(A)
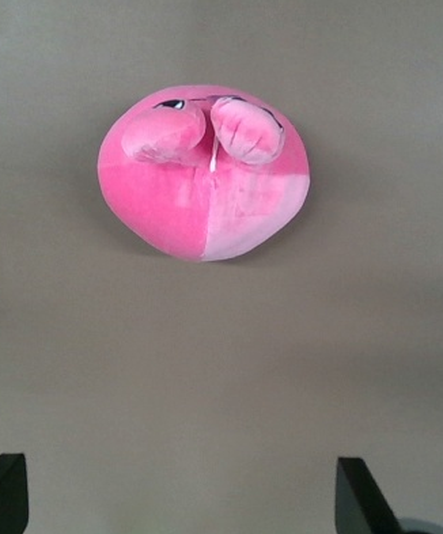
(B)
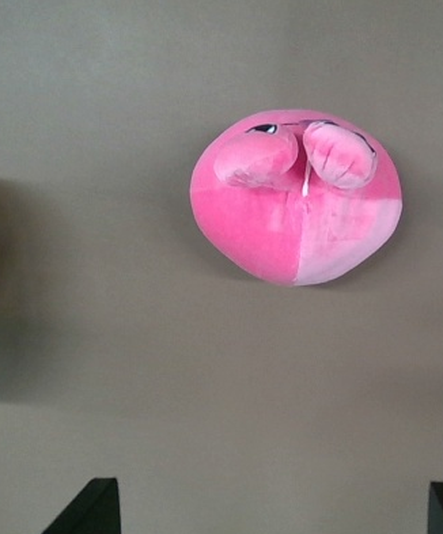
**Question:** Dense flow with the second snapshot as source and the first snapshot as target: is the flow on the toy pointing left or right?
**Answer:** left

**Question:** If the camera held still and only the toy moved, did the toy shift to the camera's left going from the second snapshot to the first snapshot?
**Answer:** yes

